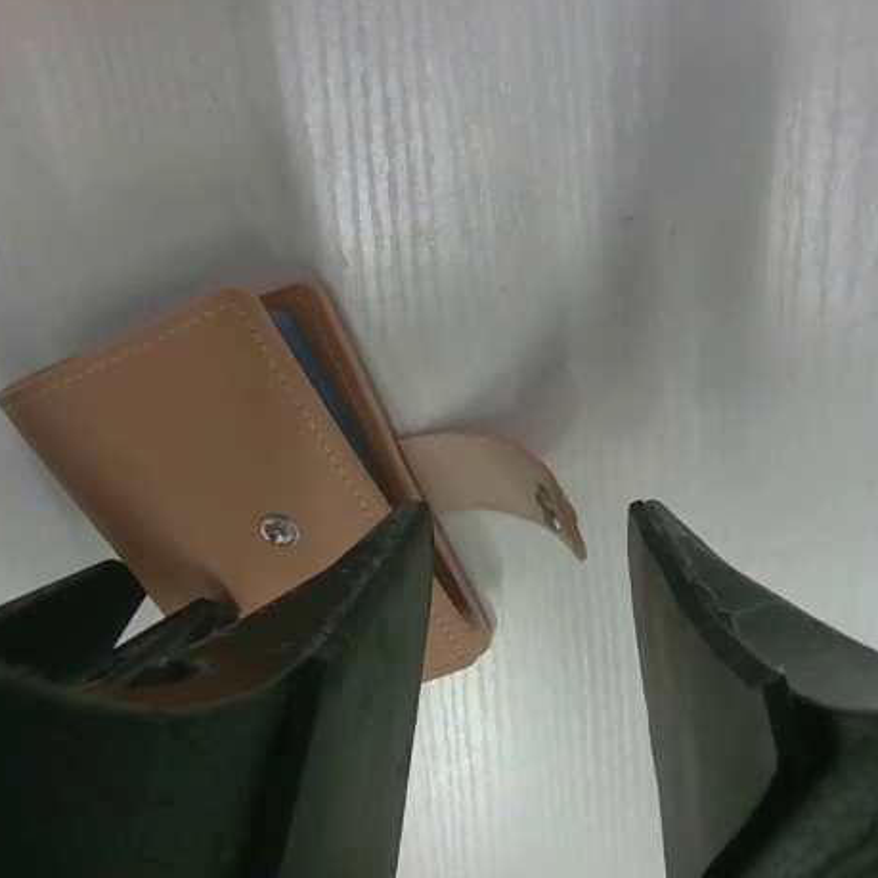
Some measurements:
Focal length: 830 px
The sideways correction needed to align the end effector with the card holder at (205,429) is 2.7 inches to the left.
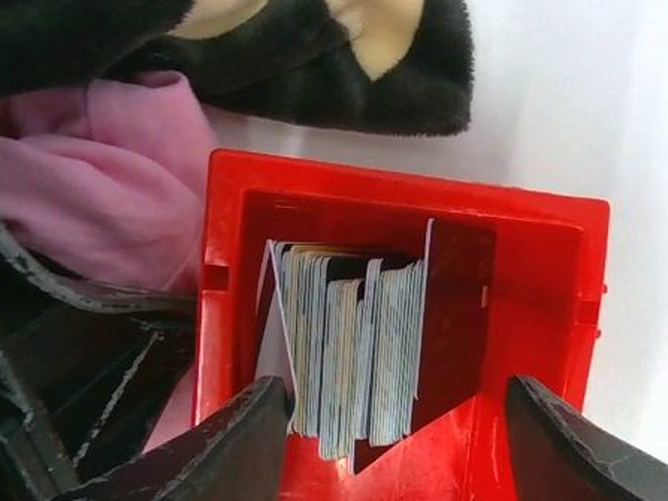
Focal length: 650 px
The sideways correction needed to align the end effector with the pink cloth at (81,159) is 3.7 inches to the left.
